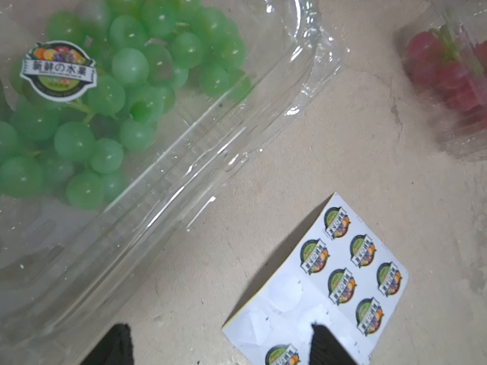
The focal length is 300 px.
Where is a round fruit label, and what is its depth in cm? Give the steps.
Position in the image: (58, 70)
Opposite edges: (36, 47), (83, 94)
Size in pixels = sqrt((83 - 36)^2 + (94 - 47)^2) = 66 px
Real size: about 2.3 cm
Distance from the camera = focal length * real size / size in pixels = 300 * 2.3 / 66 = 10.5 cm
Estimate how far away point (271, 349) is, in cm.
18.4
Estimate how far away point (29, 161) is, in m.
0.138
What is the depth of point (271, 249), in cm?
19.6
